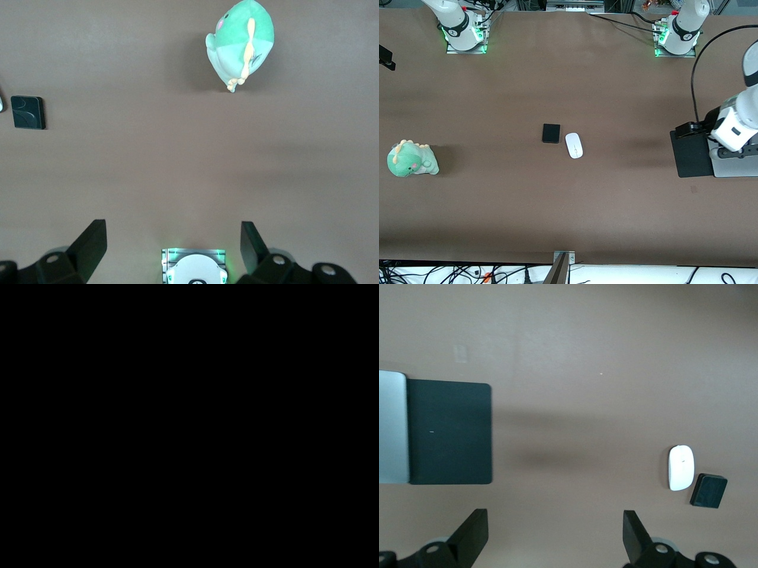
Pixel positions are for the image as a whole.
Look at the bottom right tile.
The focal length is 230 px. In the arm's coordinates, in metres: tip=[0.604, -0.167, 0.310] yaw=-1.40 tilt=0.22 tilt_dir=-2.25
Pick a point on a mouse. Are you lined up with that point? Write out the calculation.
Mouse: pixel (680, 467)
Going straight down, the gripper lands at: (541, 420)
Error right in the image: about 0.307 m
Error up in the image: about -0.120 m
Image right, in the arm's axes = (cos(yaw), sin(yaw)) = (cos(-1.40), sin(-1.40)) = (0.170, -0.985)
Image up, in the arm's axes = (-sin(yaw), cos(yaw)) = (0.985, 0.170)
Move = error right * image right + error up * image up = 0.307 * (0.170, -0.985) + (-0.120) * (0.985, 0.170) = (-0.066, -0.323) m
Target = tip + move = (0.604, -0.167) + (-0.066, -0.323) = (0.538, -0.490) m
Length of the move = sqrt((-0.066)^2 + (-0.323)^2) = 0.330 m
Lined up (within 0.02 m)? 0.330 >= 0.02, so no
